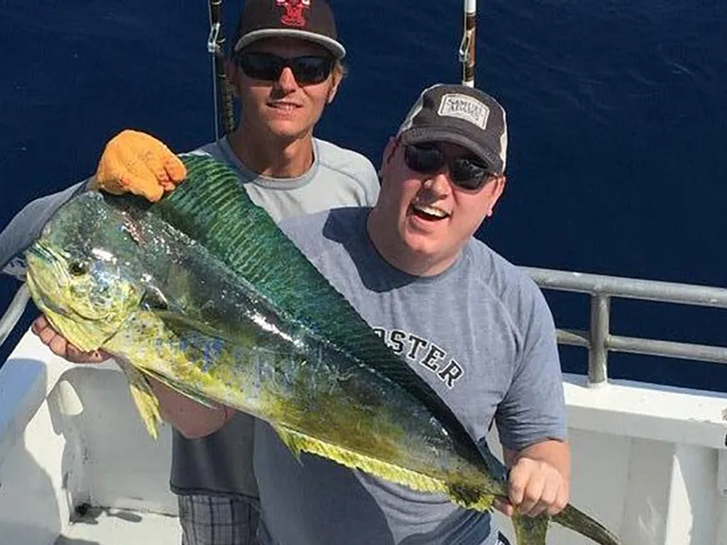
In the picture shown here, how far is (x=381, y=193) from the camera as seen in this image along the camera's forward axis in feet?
8.99

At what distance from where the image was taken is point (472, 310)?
9.15 feet

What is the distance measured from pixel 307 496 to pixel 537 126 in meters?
7.93

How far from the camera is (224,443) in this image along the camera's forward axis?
134 inches

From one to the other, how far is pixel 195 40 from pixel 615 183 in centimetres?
430

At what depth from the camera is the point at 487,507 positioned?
8.78ft

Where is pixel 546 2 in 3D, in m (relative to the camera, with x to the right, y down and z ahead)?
(1.89, -2.79, 12.24)

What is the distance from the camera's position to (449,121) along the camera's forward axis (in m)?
2.65

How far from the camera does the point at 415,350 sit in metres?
2.75

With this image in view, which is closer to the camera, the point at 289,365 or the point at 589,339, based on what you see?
the point at 289,365

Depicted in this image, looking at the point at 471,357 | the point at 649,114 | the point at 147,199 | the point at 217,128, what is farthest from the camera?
the point at 649,114

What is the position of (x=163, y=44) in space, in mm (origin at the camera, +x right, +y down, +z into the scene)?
(-1920, -2189, 11299)

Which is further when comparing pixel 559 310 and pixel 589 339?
pixel 559 310

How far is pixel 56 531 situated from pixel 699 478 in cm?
249

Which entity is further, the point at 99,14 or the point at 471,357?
the point at 99,14

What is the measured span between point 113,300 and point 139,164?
0.82 feet

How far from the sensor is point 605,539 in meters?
2.72

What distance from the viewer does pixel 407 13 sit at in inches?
469

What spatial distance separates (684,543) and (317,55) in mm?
2411

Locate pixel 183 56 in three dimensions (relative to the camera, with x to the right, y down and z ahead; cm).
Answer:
(-170, -204, 1114)

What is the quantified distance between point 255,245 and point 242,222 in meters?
0.06

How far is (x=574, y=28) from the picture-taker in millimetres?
11793

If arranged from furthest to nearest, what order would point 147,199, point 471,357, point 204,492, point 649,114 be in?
point 649,114, point 204,492, point 471,357, point 147,199
